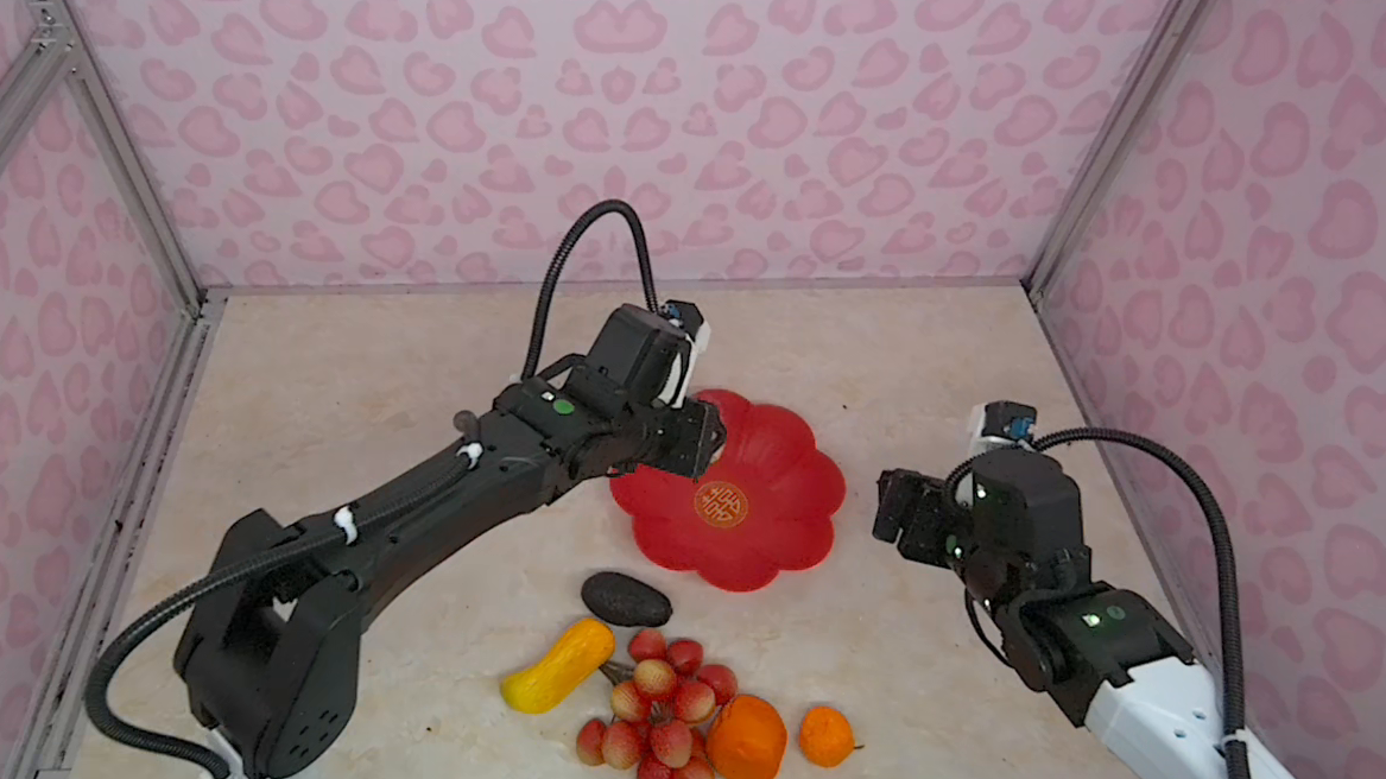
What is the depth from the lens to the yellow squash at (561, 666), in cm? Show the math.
Real span ~ 12.4 cm
Edge pixels: (509, 706), (613, 627)
Apparent span = sqrt((613 - 509)**2 + (706 - 627)**2) = 131 px
Focal length ~ 890 px
Distance = focal length * real span / apparent span = 890 * 12.4 / 131 = 84.2 cm
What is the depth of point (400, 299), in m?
1.232
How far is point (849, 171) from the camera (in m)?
1.134
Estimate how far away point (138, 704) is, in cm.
87.3
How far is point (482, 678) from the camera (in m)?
0.889
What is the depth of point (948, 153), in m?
1.116
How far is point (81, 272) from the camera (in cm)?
102.7
